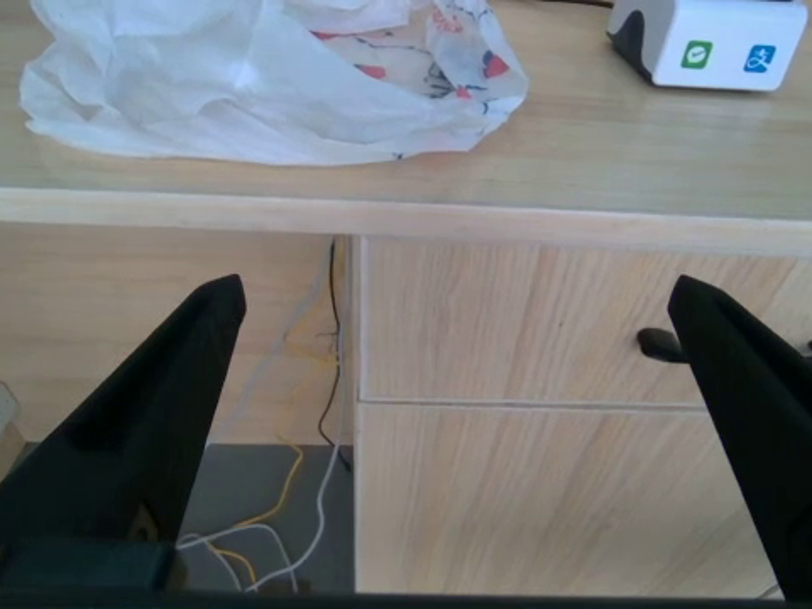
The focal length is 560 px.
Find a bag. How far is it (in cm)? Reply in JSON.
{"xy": [261, 82], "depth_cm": 25.8}
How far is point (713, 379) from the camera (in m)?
0.115
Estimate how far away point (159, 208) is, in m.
0.246
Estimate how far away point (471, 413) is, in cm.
36.1
